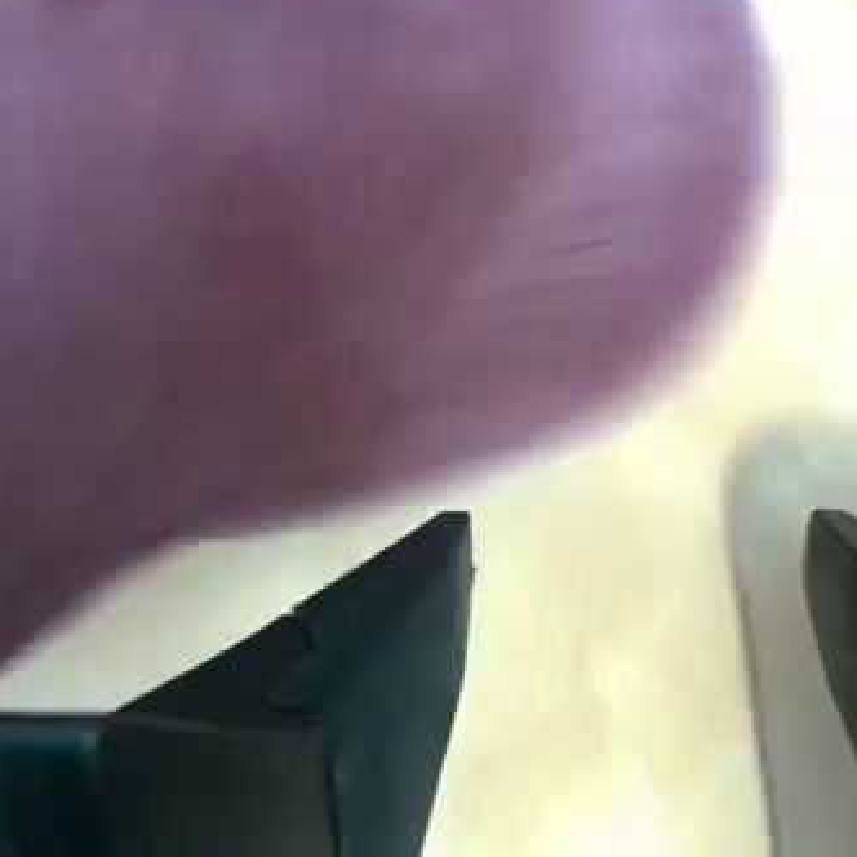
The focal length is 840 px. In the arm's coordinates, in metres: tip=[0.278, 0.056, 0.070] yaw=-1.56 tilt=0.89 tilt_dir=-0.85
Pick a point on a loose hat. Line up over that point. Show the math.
Loose hat: pixel (194, 212)
Where the gripper would land: (325, 548)
Gap right in the image ≈ -0.030 m
Gap up in the image ≈ 0.061 m
Image right, in the arm's axes = (cos(yaw), sin(yaw)) = (cos(-1.56), sin(-1.56)) = (0.011, -1.000)
Image up, in the arm's axes = (-sin(yaw), cos(yaw)) = (1.000, 0.011)
Move = gap right × image right + gap up × image up = -0.030 × (0.011, -1.000) + 0.061 × (1.000, 0.011) = (0.061, 0.031) m
Target = tip + move = (0.278, 0.056) + (0.061, 0.031) = (0.339, 0.087) m
Distance to move = √(0.061² + 0.031²) = 0.068 m
Already lined up (within 0.02 m)? 0.068 ≥ 0.02, so no
